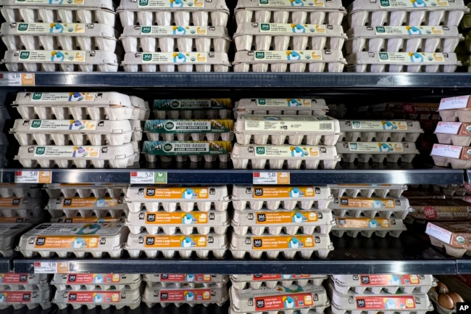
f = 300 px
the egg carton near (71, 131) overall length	309 millimeters
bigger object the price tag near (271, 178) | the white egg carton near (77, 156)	the white egg carton
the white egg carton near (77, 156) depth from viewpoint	756 millimeters
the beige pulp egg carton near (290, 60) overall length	286 millimeters
